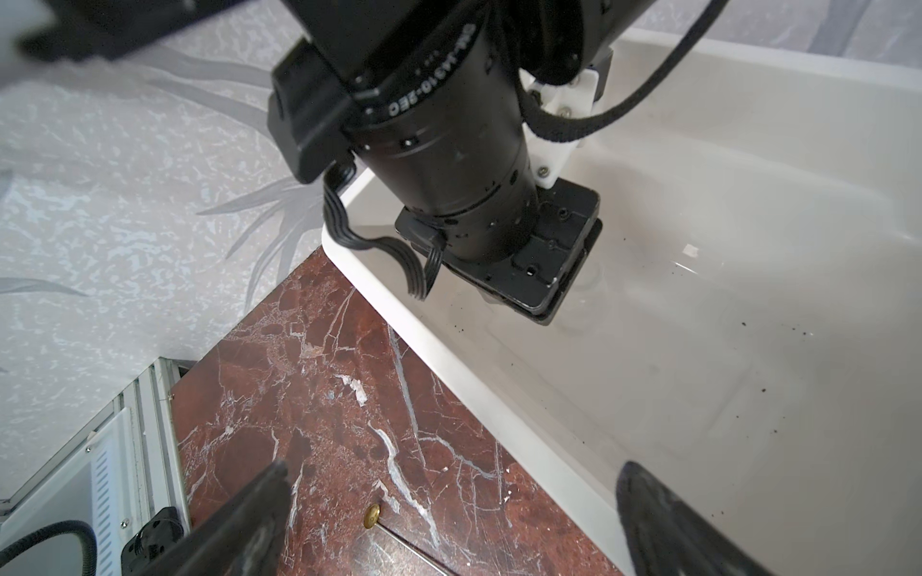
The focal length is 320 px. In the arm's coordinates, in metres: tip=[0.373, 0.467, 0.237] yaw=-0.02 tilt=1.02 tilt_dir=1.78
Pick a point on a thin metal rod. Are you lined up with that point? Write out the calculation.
Thin metal rod: at (427, 558)
Spot straight below the gripper: (533, 481)
Gap right in the picture ≈ -0.096 m
Gap up in the picture ≈ -0.054 m
Picture right, in the arm's axes = (cos(yaw), sin(yaw)) = (cos(-0.02), sin(-0.02)) = (1.000, -0.020)
Picture up, in the arm's axes = (-sin(yaw), cos(yaw)) = (0.020, 1.000)
Move = gap right · picture right + gap up · picture up = -0.096 · (1.000, -0.020) + (-0.054) · (0.020, 1.000) = (-0.097, -0.052) m
Target = tip + move = (0.373, 0.467) + (-0.097, -0.052) = (0.276, 0.415) m
Length of the move = √((-0.097)² + (-0.052)²) = 0.110 m
Lined up (within 0.02 m)? 0.110 ≥ 0.02, so no
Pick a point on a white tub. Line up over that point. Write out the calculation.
White tub: at (725, 361)
Spot straight below the gripper: (533, 481)
Gap right in the picture ≈ 0.164 m
Gap up in the picture ≈ 0.079 m
Picture right, in the arm's axes = (cos(yaw), sin(yaw)) = (cos(-0.02), sin(-0.02)) = (1.000, -0.020)
Picture up, in the arm's axes = (-sin(yaw), cos(yaw)) = (0.020, 1.000)
Move = gap right · picture right + gap up · picture up = 0.164 · (1.000, -0.020) + 0.079 · (0.020, 1.000) = (0.166, 0.076) m
Target = tip + move = (0.373, 0.467) + (0.166, 0.076) = (0.539, 0.543) m
Length of the move = √(0.166² + 0.076²) = 0.183 m
Lined up already (within 0.02 m)? 0.183 ≥ 0.02, so no
